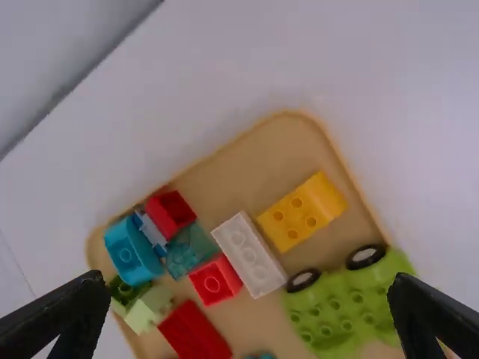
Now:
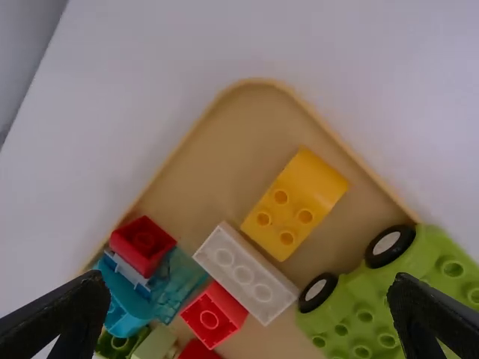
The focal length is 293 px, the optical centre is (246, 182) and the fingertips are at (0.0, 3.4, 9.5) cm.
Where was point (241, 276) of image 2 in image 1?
[246, 256]
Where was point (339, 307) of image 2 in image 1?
[317, 294]
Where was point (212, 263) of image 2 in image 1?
[226, 241]
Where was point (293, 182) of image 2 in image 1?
[308, 194]
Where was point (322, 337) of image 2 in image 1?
[298, 315]
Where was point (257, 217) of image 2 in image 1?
[274, 213]
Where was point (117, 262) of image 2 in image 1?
[144, 222]
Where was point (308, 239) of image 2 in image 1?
[308, 239]
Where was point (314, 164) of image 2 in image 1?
[327, 185]
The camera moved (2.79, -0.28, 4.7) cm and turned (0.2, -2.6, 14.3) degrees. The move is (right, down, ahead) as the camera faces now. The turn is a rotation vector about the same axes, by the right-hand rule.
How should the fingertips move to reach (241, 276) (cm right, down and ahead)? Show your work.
Match in image 1: (246, 256)
Lens distortion: small
Corrected for the turn = (246, 256) rotated by (-0.2, 2.6, -14.3) degrees = (278, 253)
Disparity in x = 278 - 241 = 37 px
Pixels from centre = 278 - 246 = 32 px
Depth = (focal length * move right - pixels from centre * move ahead) / disparity = (293 * 2.79 - 32 * 4.7) / 37 = (817.47 - 150.4) / 37 = 667.07 / 37 = 18.0 cm
Right of the camera = (x - centre x) * depth / focal length = (241 - 246) * 18.0 / 293 = -0.3 cm
Down from the camera = (y - centre y) * depth / focal length = (276 - 182) * 18.0 / 293 = 5.8 cm
From the fingertips = (right, down, depth) - fingertips = (-0.3, 5.8, 18.0) - (0.0, 3.4, 9.5) = (-0.3, 2.4, 8.5) cm
If I closed now, would that point be between the fingertips? no
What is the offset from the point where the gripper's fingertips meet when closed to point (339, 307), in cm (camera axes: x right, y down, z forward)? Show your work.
Match in image 1: (317, 294)
Lens distortion: small
Corrected for the turn = (317, 294) rotated by (-0.2, 2.6, -14.3) degrees = (357, 274)
Disparity in y = 274 - 307 = -33 px
Pixels from centre = 274 - 182 = 92 px
Depth = (focal length * move down - pixels from centre * move ahead) / disparity = (293 * (-0.28) - 92 * 4.7) / (-33) = (-82.04 - 432.4) / (-33) = -514.44 / (-33) = 15.6 cm
Right of the camera = (x - centre x) * depth / focal length = (339 - 246) * 15.6 / 293 = 5.0 cm
Down from the camera = (y - centre y) * depth / focal length = (307 - 182) * 15.6 / 293 = 6.7 cm
From the fingertips = (right, down, depth) - fingertips = (5.0, 6.7, 15.6) - (0.0, 3.4, 9.5) = (5.0, 3.3, 6.1) cm
If I closed now, would that point be between the fingertips? no
